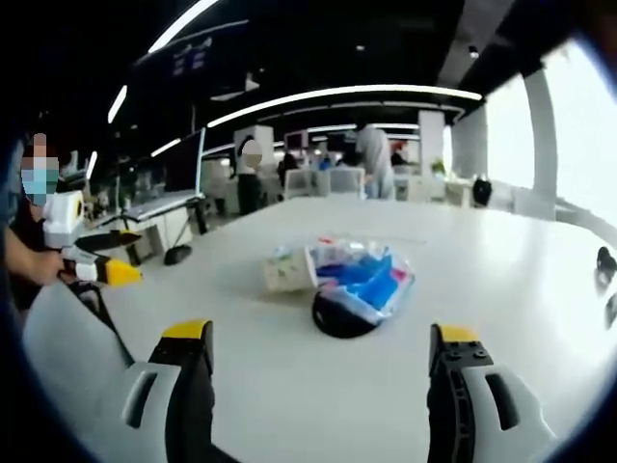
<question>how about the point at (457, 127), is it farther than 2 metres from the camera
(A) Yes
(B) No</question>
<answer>A</answer>
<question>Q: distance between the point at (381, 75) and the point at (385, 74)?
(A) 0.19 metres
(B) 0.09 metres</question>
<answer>B</answer>
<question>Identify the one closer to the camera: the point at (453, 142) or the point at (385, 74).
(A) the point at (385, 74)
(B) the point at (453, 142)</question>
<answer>A</answer>
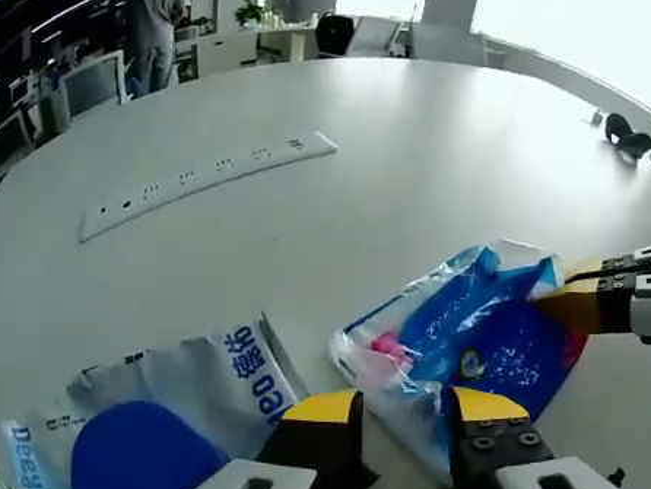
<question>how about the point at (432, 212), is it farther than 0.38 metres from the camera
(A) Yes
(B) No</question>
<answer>B</answer>
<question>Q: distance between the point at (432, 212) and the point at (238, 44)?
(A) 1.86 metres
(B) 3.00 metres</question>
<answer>B</answer>
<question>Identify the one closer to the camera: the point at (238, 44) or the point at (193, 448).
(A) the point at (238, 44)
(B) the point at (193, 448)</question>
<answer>B</answer>
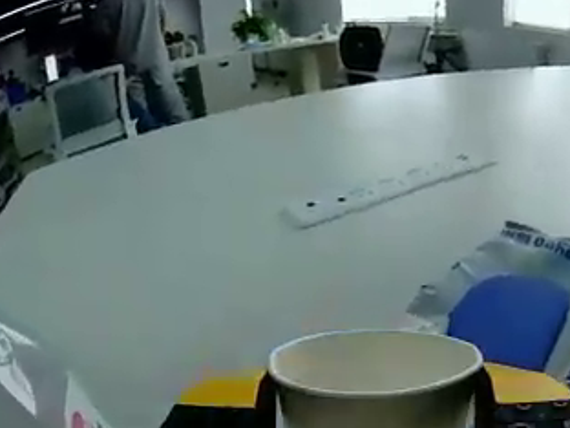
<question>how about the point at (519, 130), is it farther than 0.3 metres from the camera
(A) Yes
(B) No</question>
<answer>A</answer>
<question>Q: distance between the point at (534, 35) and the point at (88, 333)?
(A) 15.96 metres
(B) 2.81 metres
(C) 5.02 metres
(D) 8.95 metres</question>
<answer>B</answer>
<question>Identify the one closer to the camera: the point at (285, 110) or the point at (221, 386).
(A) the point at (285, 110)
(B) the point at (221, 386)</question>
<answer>B</answer>
